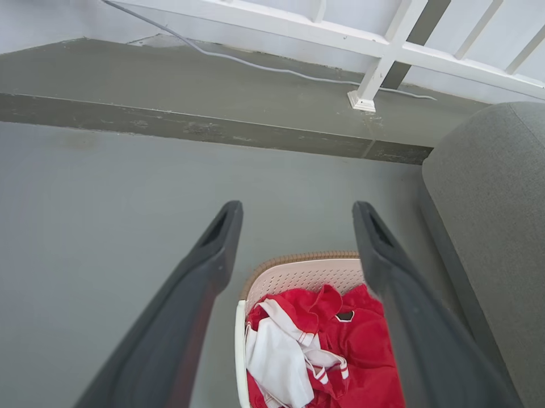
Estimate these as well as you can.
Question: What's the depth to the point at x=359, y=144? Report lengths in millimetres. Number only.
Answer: 706

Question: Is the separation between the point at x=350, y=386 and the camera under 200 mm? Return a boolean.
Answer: False

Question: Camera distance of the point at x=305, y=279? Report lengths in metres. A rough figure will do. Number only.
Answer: 0.45

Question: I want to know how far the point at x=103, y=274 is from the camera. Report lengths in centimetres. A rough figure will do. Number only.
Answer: 46

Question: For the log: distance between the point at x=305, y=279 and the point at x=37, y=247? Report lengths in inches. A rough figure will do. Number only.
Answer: 17

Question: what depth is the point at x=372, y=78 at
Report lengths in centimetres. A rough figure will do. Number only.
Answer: 70

